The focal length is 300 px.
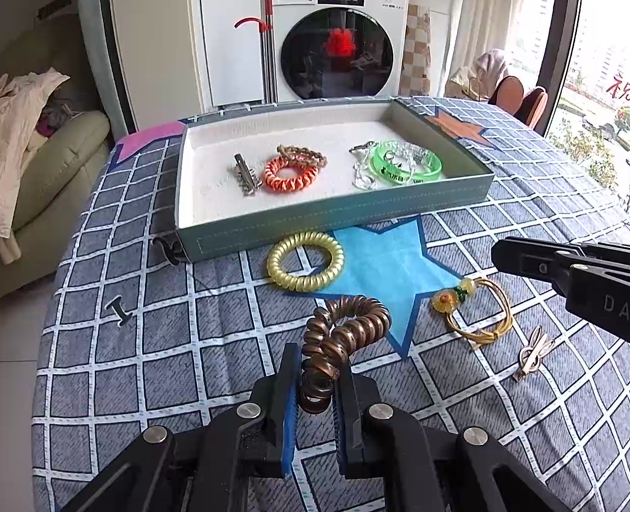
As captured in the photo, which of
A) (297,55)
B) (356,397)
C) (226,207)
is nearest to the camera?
(356,397)

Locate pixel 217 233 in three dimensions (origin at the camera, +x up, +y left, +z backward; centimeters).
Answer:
(1.7, 7.0, -21.2)

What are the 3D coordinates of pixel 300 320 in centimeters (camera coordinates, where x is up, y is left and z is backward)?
(-4.1, 0.9, -19.2)

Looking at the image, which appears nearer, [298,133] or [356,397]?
[356,397]

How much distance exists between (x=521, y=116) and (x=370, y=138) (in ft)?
2.900

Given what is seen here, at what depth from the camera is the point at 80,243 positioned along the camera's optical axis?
0.799 feet

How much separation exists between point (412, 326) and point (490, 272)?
0.092m

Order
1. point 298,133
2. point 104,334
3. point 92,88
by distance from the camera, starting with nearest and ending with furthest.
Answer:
point 104,334 < point 298,133 < point 92,88

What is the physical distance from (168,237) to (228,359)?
132mm

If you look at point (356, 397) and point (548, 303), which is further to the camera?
point (548, 303)

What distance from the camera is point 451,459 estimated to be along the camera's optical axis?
6.0 cm

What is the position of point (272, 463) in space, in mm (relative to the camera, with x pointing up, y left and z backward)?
(-51, 11, -62)

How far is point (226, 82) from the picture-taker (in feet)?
3.765

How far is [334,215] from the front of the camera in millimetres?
235

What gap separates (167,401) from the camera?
0.499 feet

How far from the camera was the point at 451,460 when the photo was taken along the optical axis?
60 mm

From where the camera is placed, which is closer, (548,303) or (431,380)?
(431,380)

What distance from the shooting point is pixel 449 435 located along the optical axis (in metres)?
0.068

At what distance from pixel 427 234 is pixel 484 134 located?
312mm

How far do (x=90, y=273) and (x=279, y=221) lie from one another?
0.592 ft

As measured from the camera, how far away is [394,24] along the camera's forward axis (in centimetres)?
103.6

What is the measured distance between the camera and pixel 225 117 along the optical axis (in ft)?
1.149

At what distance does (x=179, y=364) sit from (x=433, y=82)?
5.535ft
